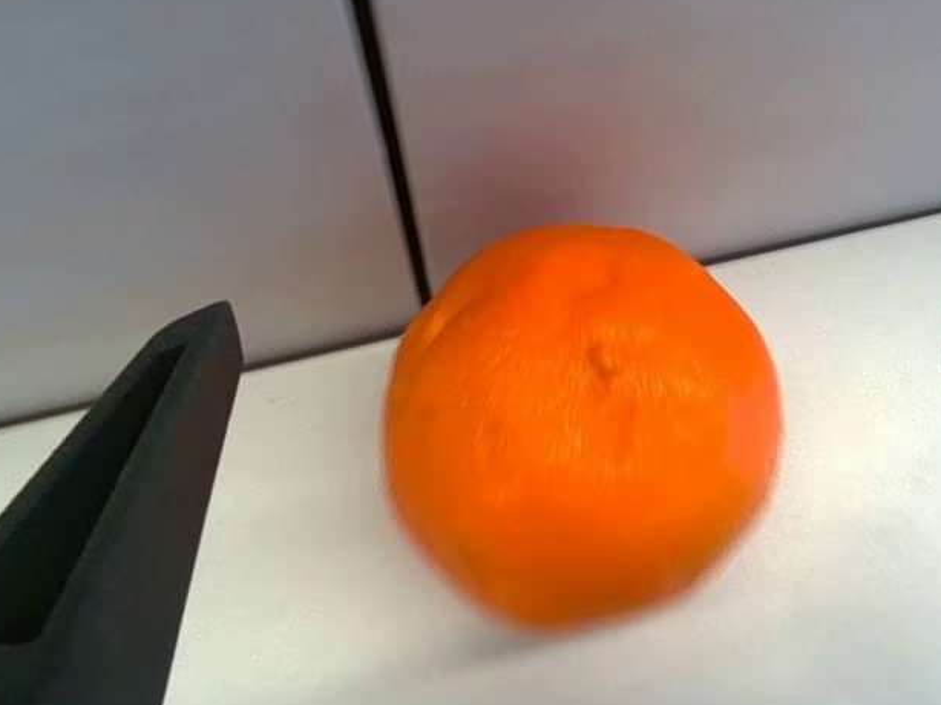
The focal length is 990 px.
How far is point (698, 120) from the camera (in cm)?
18.9
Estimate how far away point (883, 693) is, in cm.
21.8
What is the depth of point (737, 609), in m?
0.22
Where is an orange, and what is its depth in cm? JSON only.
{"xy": [584, 385], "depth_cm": 16.6}
